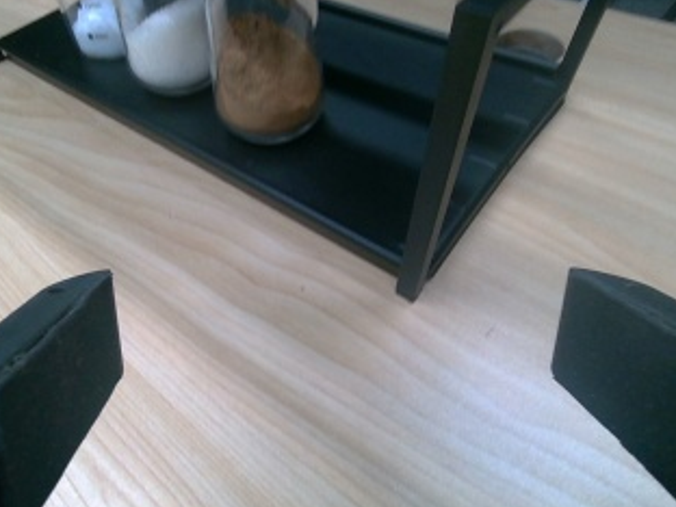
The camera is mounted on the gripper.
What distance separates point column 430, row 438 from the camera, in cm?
18

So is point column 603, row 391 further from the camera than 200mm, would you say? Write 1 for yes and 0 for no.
0

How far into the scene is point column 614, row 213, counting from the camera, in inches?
10

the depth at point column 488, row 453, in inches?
7

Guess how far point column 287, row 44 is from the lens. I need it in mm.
243

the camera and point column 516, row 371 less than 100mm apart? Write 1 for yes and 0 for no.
0

